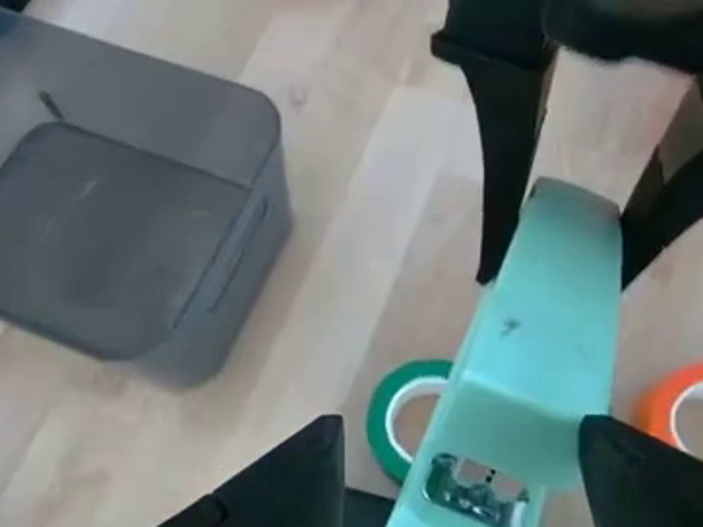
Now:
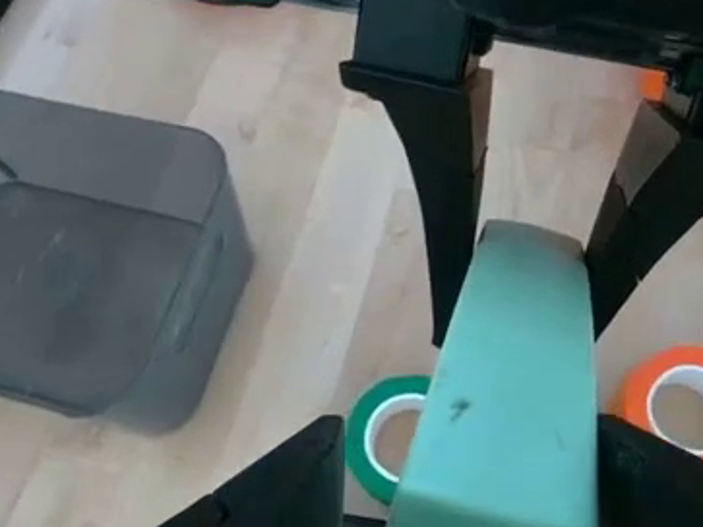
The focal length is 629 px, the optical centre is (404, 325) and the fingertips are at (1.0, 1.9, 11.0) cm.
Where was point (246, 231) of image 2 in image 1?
[289, 198]
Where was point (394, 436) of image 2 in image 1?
[413, 416]
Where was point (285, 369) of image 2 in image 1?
[313, 338]
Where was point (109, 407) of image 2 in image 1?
[133, 357]
